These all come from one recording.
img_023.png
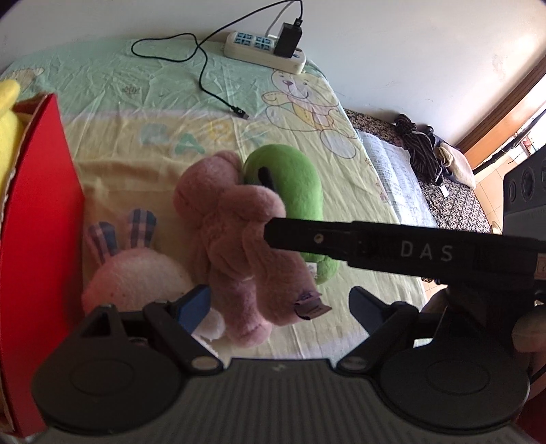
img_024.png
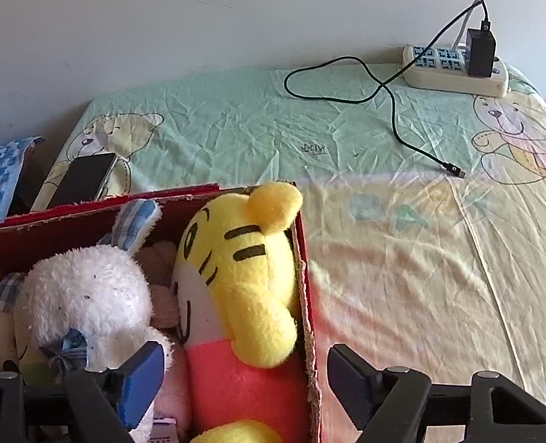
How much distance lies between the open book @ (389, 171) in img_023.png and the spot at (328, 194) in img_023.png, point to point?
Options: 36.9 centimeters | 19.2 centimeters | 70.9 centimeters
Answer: 36.9 centimeters
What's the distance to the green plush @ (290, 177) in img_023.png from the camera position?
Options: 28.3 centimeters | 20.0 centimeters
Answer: 20.0 centimeters
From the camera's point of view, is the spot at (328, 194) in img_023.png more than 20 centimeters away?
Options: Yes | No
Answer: Yes
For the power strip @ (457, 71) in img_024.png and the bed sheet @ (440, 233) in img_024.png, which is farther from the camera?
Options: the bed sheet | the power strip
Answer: the power strip
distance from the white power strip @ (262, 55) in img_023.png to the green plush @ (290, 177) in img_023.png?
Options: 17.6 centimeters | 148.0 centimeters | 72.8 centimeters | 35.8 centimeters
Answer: 35.8 centimeters
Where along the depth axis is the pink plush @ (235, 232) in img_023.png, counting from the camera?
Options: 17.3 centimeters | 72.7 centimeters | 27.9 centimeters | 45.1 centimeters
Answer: 17.3 centimeters
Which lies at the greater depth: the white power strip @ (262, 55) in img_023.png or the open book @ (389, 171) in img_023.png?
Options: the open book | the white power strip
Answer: the open book
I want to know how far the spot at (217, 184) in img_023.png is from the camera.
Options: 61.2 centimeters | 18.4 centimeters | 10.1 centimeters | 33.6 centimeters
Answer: 18.4 centimeters
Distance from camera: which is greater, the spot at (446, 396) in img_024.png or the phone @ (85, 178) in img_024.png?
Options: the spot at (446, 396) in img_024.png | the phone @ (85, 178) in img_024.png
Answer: the phone @ (85, 178) in img_024.png
